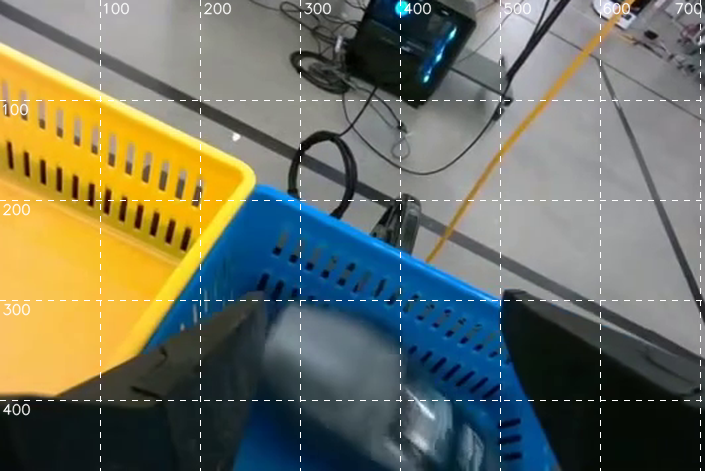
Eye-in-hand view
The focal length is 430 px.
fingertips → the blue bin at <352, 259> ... 54 mm.
